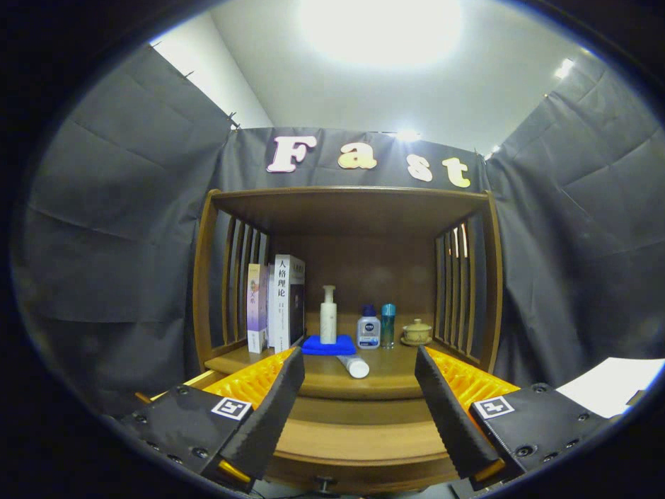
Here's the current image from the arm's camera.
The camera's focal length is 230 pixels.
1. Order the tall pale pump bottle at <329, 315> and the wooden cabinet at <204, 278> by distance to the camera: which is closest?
wooden cabinet
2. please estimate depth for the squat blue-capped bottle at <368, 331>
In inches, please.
21.7
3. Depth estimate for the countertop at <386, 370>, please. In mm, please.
398
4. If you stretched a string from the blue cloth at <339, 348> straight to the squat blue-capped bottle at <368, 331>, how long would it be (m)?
0.094
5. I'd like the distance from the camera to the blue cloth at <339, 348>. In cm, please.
51.1
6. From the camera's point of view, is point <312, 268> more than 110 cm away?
No.
